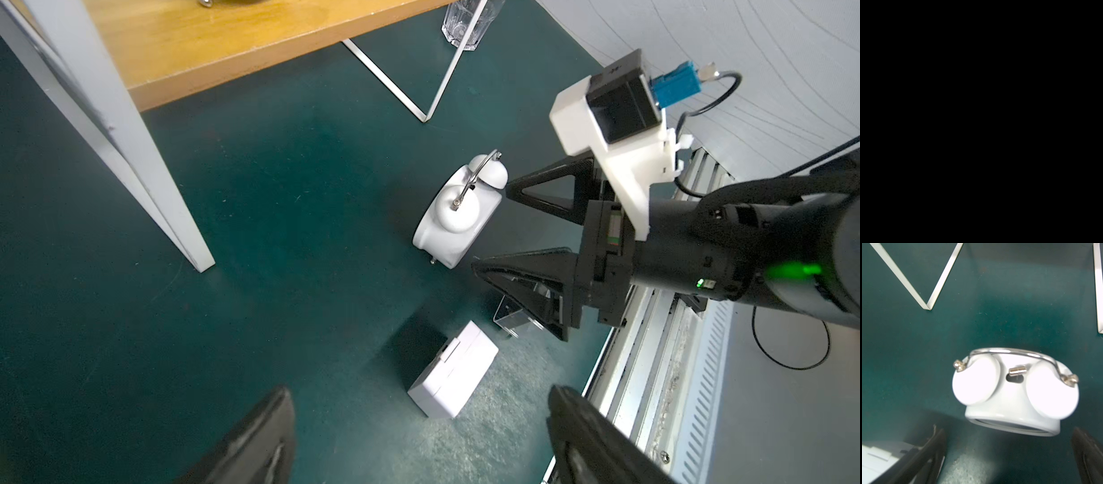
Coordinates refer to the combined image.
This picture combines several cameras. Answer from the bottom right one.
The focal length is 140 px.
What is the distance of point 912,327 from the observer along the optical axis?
0.250 metres

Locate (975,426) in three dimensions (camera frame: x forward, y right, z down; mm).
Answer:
(172, -7, 73)

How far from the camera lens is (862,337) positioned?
10.33 inches

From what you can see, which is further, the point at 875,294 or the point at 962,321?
the point at 875,294

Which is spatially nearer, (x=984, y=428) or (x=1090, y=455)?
(x=1090, y=455)

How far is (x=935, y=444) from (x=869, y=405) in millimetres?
176

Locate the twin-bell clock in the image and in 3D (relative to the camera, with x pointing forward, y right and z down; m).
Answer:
(1009, 401), at (0.090, 0.019, 0.024)

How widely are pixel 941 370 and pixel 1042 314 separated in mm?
179

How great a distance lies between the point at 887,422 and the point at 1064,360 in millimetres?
250

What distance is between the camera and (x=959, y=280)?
272 millimetres

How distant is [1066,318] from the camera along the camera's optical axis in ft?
0.646

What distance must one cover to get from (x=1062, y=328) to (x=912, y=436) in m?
0.248

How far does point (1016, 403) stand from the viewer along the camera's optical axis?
3.51 inches

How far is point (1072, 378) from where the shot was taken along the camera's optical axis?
7.9cm

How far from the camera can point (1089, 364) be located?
0.165 metres

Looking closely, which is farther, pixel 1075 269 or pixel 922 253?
pixel 922 253

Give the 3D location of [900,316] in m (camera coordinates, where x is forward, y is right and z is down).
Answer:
(0.265, -0.141, -0.078)

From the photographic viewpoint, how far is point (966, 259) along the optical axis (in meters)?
0.291
